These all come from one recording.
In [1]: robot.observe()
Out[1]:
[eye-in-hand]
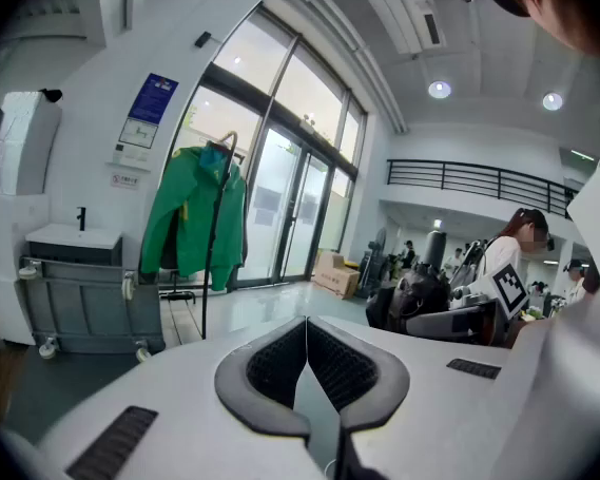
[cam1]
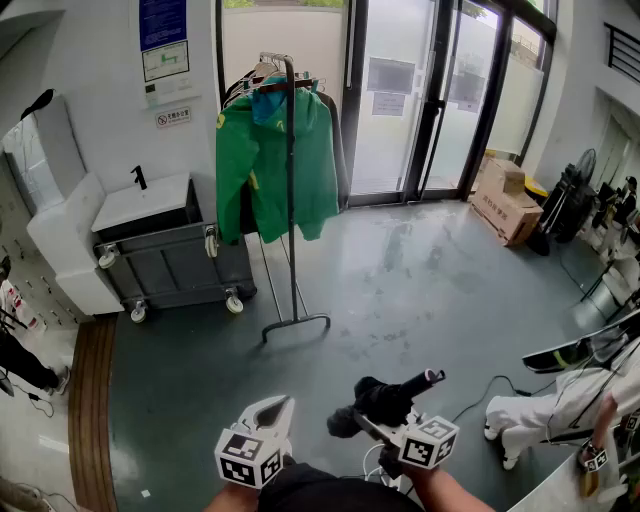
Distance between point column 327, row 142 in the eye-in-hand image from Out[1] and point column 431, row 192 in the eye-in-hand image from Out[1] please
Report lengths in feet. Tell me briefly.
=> About 9.9ft apart.
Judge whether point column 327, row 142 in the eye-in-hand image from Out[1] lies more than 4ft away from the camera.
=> yep
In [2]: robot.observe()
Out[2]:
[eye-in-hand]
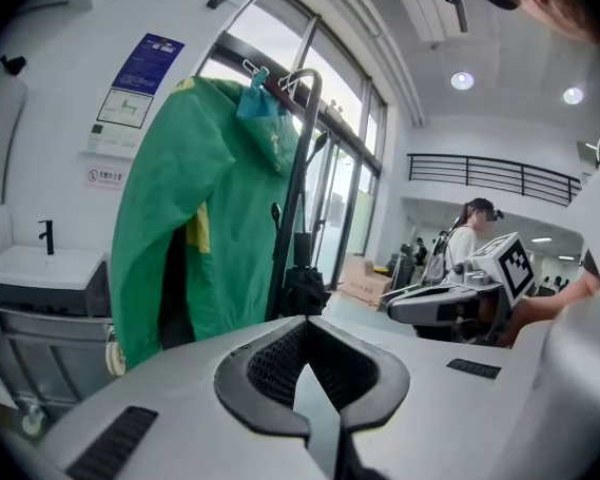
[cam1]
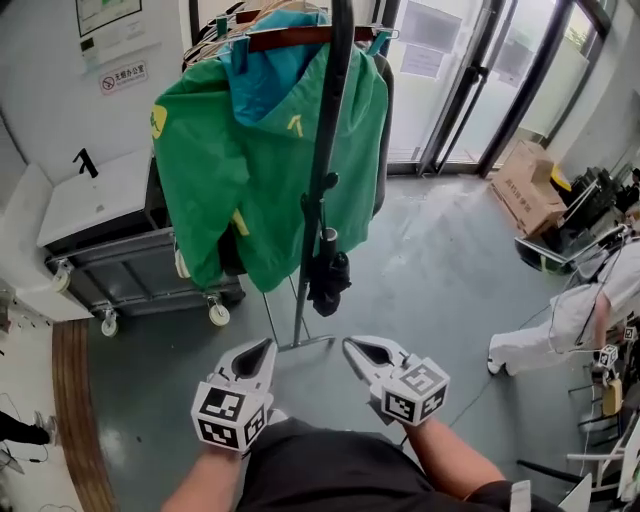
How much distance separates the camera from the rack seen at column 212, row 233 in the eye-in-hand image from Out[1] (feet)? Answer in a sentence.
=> I'd estimate 2.3ft.
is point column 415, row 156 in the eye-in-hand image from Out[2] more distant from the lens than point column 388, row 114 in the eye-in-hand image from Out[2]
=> yep
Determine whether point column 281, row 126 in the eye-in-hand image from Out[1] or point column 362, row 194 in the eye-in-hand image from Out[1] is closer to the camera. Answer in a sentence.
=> Pretty sure it's point column 281, row 126 in the eye-in-hand image from Out[1].
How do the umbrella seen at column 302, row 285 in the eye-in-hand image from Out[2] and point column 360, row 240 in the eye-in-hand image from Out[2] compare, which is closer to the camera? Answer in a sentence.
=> The umbrella seen at column 302, row 285 in the eye-in-hand image from Out[2] is closest.
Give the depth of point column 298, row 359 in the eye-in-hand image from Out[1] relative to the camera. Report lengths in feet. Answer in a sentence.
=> It's 0.3ft away.
